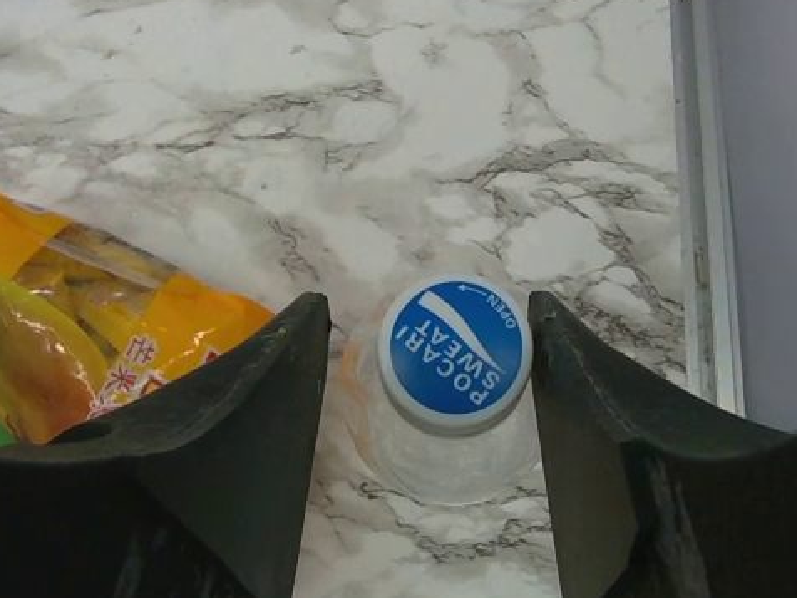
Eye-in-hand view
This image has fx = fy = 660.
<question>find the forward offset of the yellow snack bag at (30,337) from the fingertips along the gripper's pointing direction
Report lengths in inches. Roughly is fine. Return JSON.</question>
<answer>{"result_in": 2}</answer>
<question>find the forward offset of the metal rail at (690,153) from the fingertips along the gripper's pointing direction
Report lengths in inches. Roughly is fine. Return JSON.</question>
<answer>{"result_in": 8}</answer>
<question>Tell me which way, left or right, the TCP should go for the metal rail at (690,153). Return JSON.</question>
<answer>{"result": "right"}</answer>
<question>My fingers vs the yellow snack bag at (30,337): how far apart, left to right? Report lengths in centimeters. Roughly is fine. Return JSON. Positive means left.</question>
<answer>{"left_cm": 15}</answer>
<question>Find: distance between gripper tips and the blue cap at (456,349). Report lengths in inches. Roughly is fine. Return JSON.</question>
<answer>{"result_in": 1}</answer>
